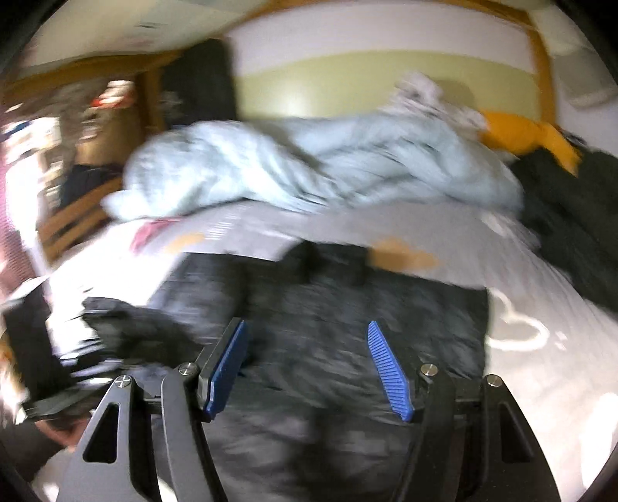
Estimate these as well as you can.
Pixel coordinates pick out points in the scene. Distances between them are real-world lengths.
Measured point to point, the spot at pixel 263,334 and the spot at pixel 241,259 are 0.186 m apart.
Along the camera's viewing axis, the spot at pixel 263,334 is 0.304 m out.
Of the spot at pixel 394,92 and the spot at pixel 433,311, the one in front from the camera's view is the spot at pixel 433,311.
